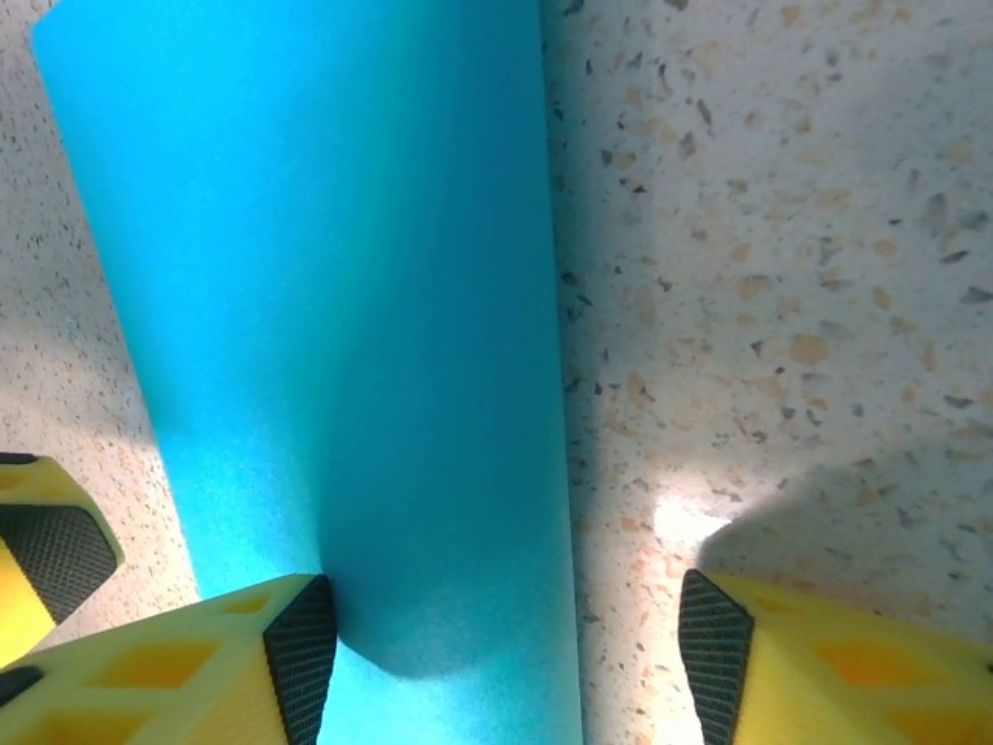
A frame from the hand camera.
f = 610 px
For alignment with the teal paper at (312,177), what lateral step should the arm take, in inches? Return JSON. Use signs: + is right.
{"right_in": -1}
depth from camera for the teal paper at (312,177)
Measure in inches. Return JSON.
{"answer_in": 3}
